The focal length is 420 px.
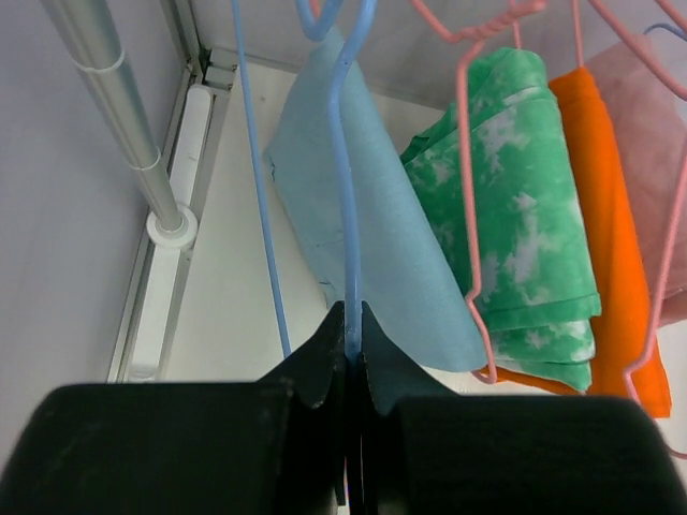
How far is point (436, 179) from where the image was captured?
1.302 ft

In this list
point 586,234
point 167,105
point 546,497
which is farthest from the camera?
point 167,105

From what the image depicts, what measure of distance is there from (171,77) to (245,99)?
9.1cm

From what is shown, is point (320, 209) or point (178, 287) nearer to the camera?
point (320, 209)

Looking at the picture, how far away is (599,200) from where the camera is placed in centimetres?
31.5

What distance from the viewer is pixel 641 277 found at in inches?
12.03

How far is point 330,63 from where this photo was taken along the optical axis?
0.275 meters

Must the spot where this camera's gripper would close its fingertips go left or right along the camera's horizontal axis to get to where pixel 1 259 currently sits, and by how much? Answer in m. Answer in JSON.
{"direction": "left", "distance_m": 0.228}

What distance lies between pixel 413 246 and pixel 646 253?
8.41 inches

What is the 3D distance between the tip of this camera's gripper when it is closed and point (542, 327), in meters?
0.199

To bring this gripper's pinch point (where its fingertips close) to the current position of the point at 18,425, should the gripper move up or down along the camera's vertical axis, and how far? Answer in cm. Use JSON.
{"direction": "down", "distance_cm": 11.3}

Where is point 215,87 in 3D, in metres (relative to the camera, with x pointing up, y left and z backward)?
(0.228, 0.179, -0.556)

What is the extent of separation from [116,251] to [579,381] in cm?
45.2

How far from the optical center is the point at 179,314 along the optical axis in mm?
487

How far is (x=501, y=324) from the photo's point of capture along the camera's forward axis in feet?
1.055

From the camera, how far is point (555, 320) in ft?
0.930

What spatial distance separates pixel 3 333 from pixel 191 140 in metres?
0.312

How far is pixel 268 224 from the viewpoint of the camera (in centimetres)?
52.5

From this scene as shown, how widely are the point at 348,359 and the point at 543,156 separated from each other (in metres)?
0.254

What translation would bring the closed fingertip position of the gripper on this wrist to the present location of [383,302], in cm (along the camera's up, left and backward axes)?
(-1.4, -2.5, -16.4)

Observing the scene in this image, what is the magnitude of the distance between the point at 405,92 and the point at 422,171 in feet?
0.813

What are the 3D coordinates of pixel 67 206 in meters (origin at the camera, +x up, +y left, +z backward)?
(0.042, 0.230, -0.339)

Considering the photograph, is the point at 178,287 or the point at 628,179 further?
the point at 178,287

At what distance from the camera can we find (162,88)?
493 millimetres

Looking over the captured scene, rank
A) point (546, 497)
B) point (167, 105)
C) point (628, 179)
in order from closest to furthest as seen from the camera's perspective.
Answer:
point (546, 497) < point (628, 179) < point (167, 105)

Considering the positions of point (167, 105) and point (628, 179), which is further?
point (167, 105)

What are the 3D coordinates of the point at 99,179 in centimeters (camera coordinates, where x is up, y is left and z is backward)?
(7.3, 23.2, -38.5)
